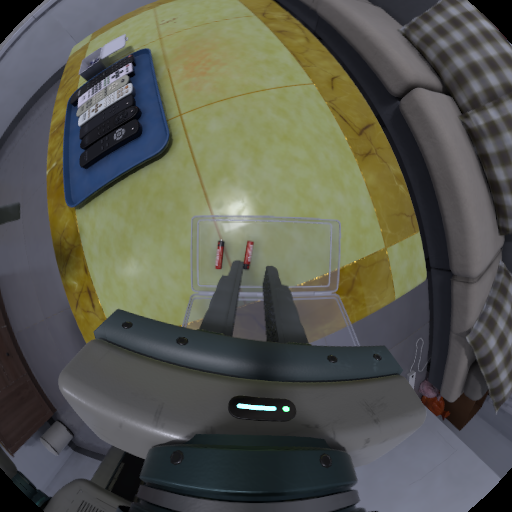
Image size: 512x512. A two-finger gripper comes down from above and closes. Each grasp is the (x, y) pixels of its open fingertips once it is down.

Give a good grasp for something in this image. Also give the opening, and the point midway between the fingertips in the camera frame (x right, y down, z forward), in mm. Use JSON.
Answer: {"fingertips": [[210, 253], [231, 254]], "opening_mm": 33, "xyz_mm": [-54, -3, 305]}

